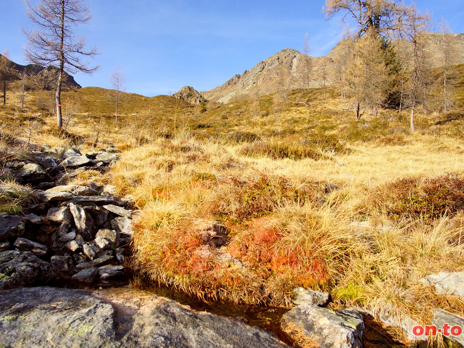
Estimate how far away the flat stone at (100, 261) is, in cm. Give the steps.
Endpoints: (91, 263), (114, 257)
Real size ~ 32.0 cm
Size in pixels = sqrt((114 - 91)**2 + (263 - 257)**2) = 24 px
Focal length ~ 240 px
Depth = focal length * real size / size in pixels = 240 * 32.0 / 24 = 320.0 cm
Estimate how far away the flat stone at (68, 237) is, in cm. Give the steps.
Endpoints: (60, 241), (76, 233)
Real size ~ 26.2 cm
Size in pixels = sqrt((76 - 60)**2 + (241 - 233)**2) = 18 px
Depth = focal length * real size / size in pixels = 240 * 26.2 / 18 = 349.3 cm
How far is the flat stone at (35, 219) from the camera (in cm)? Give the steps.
Endpoints: (24, 216), (44, 222)
Real size ~ 31.5 cm
Size in pixels = sqrt((44 - 24)**2 + (222 - 216)**2) = 21 px
Depth = focal length * real size / size in pixels = 240 * 31.5 / 21 = 360.0 cm
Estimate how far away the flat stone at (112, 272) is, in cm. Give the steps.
Endpoints: (98, 273), (123, 266)
Real size ~ 34.6 cm
Size in pixels = sqrt((123 - 98)**2 + (273 - 266)**2) = 26 px
Depth = focal length * real size / size in pixels = 240 * 34.6 / 26 = 319.4 cm
